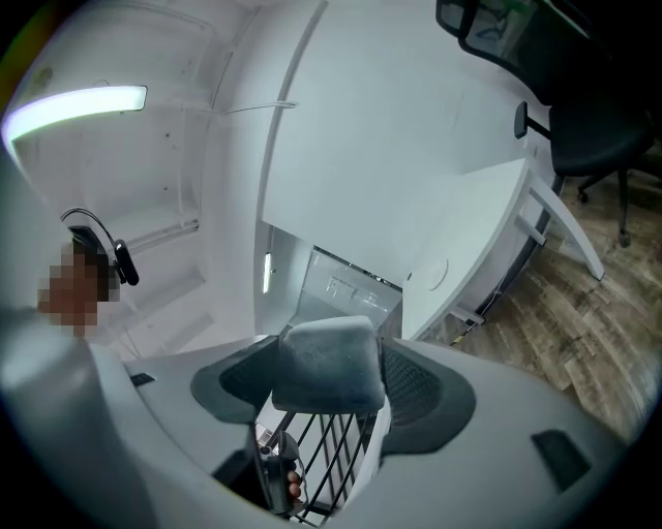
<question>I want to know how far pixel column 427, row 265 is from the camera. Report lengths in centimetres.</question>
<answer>80.7 centimetres.</answer>
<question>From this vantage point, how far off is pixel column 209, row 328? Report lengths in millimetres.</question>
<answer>3646 millimetres.</answer>
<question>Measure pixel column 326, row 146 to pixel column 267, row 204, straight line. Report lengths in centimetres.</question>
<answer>77.7 centimetres.</answer>
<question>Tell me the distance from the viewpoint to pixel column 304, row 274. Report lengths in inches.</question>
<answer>187.2 inches.</answer>
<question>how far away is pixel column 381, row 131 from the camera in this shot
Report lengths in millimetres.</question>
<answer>819 millimetres.</answer>
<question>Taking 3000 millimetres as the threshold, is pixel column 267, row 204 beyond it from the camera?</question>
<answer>No.</answer>
